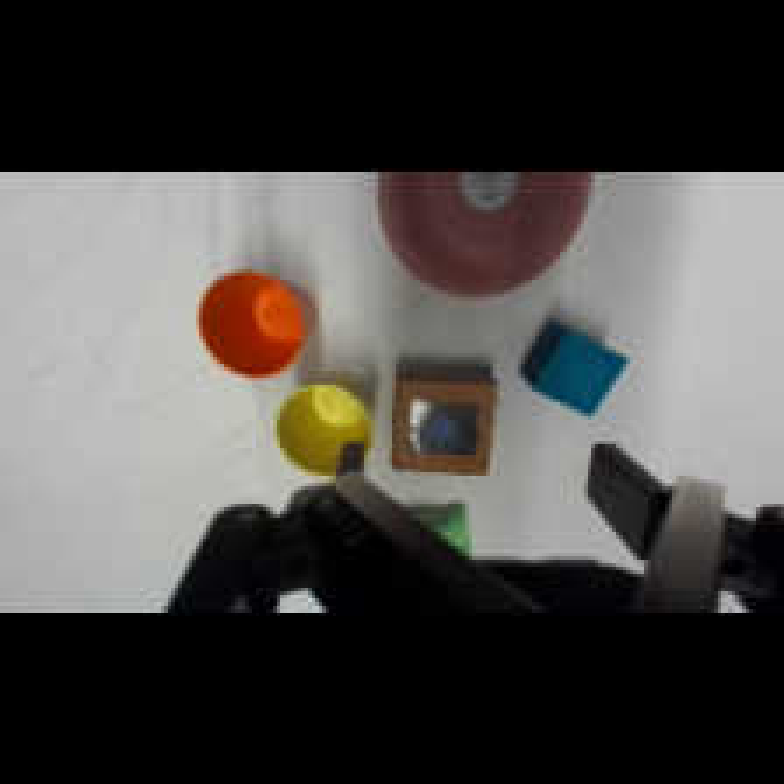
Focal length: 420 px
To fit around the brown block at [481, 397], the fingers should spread 8.6 centimetres.
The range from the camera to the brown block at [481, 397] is 36.2 centimetres.
